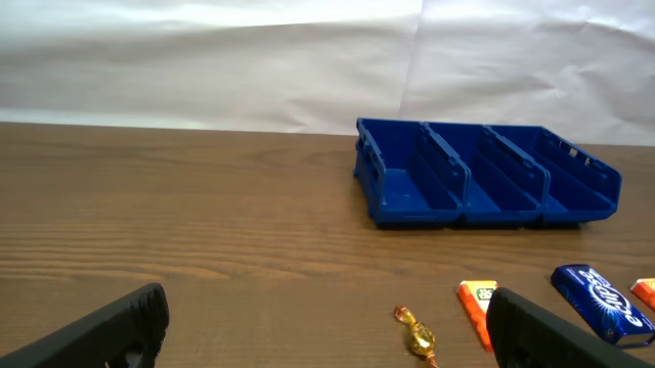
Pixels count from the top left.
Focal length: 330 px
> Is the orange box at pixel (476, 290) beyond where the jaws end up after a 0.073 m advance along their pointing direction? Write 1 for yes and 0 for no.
1
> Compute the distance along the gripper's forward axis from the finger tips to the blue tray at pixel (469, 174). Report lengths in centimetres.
27.1 cm
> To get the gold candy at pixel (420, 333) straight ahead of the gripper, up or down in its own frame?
Down
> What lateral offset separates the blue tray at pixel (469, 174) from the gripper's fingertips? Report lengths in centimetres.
Right by 14.7 cm
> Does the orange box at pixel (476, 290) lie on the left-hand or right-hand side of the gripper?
Right
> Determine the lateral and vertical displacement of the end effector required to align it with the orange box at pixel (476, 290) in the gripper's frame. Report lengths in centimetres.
Right by 13.4 cm, then down by 14.9 cm
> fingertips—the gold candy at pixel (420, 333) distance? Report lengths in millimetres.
207 mm
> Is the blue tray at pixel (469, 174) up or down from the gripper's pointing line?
Down
